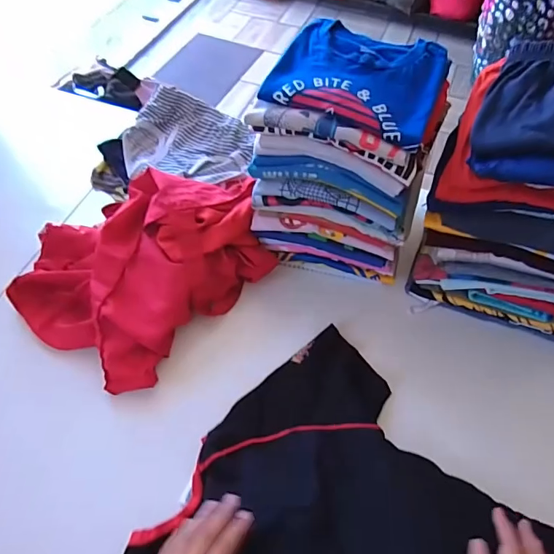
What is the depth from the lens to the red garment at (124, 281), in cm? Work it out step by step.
Edges: (67, 350), (244, 177)
Real size across the line of sight ≈ 35.3 cm
Size in the image = √((244 − 67)² + (350 − 177)²) = 248 px
Focal length ≈ 430 px
Depth = focal length × real size / size in the image = 430 × 35.3 / 248 = 61.2 cm
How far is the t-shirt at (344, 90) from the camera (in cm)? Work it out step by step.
Edges: (283, 52), (443, 106)
Real size across the line of sight ≈ 19.6 cm
Size in the image = √((443 − 283)² + (106 − 52)²) = 169 px
Depth = focal length × real size / size in the image = 430 × 19.6 / 169 = 49.9 cm
